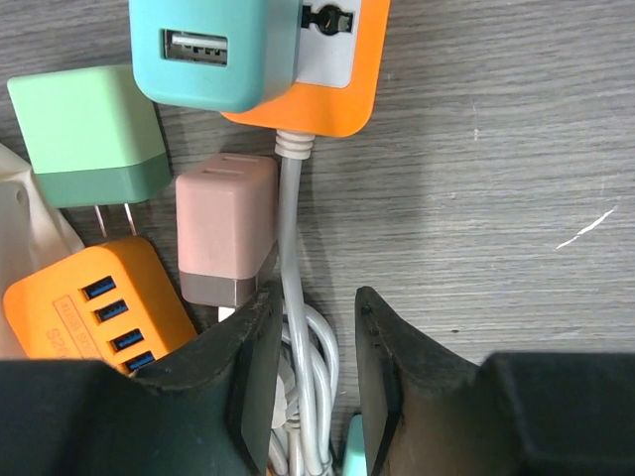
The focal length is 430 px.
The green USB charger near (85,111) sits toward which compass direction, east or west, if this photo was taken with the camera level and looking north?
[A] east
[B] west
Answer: [B] west
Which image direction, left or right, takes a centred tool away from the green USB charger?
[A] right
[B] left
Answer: [A] right
